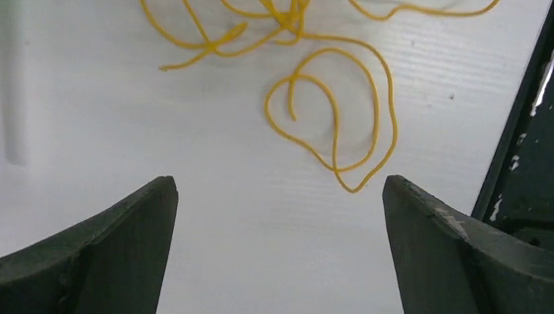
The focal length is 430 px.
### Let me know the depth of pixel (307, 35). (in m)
About 0.217m.

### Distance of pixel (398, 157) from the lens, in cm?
24.5cm from the camera.

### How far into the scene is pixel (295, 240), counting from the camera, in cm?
It's roughly 27.9cm from the lens.

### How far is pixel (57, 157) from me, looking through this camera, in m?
Pixel (57, 157) sits about 0.266m away.

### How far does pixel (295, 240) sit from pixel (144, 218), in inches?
Approximately 6.9in.

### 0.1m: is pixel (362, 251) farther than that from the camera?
Yes.

